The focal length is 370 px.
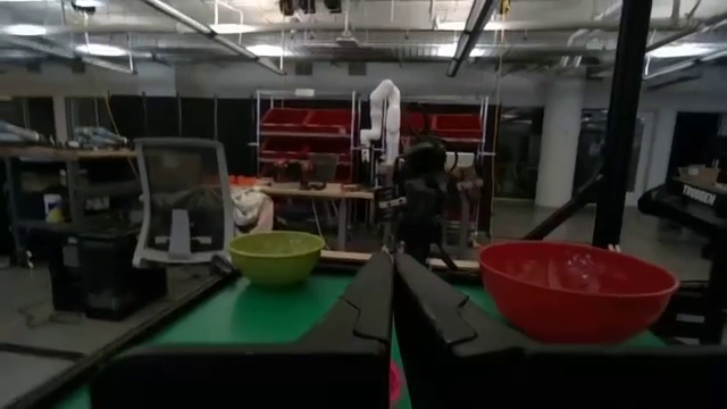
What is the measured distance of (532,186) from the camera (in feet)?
16.37

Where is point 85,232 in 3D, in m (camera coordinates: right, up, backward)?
(-1.851, -0.157, -2.399)

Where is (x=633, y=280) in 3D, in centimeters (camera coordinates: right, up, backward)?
(39.1, -10.5, -53.3)

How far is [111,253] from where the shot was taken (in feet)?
7.49

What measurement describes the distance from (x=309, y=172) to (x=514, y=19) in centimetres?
287.0

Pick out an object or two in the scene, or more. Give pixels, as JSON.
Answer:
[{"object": "pink bowl", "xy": [393, 381]}]

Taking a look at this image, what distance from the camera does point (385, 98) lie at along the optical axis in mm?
2777

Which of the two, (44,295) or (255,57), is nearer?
(44,295)

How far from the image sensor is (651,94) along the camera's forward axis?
4.79 meters

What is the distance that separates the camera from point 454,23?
4066mm

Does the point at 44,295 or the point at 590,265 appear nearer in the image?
the point at 590,265

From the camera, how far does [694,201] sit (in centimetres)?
77.9

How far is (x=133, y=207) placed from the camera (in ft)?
11.80

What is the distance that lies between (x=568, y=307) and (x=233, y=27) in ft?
15.05

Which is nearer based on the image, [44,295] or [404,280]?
[404,280]

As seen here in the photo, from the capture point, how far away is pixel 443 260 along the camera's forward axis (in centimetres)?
79.0

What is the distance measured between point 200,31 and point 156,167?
2819mm

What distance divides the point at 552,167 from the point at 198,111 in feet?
15.47
